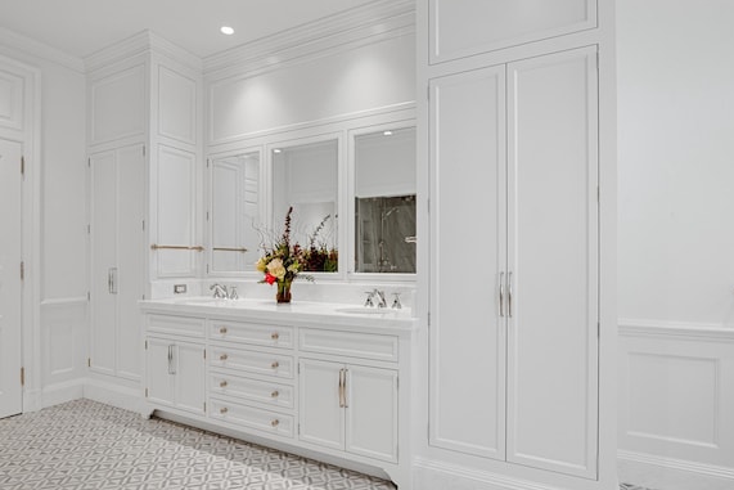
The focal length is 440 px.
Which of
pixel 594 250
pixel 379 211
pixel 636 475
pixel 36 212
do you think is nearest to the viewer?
pixel 594 250

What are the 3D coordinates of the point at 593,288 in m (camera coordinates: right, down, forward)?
(1.00, 0.19, 1.91)

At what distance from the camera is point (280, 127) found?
3440 millimetres

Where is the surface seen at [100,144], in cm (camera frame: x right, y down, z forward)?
(-228, -86, 384)

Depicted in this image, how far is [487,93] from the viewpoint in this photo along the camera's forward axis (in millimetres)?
2130

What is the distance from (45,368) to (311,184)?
268 cm

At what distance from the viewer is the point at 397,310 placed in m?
2.70

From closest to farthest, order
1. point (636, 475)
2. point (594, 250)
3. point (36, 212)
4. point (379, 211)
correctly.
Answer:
point (594, 250)
point (636, 475)
point (379, 211)
point (36, 212)

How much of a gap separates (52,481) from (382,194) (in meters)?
2.48

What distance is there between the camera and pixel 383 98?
297 cm

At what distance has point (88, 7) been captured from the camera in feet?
10.2

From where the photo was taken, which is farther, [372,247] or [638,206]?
[372,247]

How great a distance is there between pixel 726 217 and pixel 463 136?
4.63 ft

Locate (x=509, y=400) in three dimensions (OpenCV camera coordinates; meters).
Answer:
(0.68, 0.74, 2.05)

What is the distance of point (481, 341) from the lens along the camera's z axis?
83.9 inches

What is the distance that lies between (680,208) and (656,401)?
103 centimetres

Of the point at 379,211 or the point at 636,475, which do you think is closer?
the point at 636,475

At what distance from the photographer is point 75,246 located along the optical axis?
3.86m

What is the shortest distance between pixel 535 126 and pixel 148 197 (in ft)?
9.43

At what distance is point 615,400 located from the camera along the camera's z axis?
1875mm

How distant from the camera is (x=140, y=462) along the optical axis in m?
2.63

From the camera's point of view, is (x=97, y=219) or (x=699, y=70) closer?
(x=699, y=70)

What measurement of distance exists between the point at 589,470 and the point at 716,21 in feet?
7.60
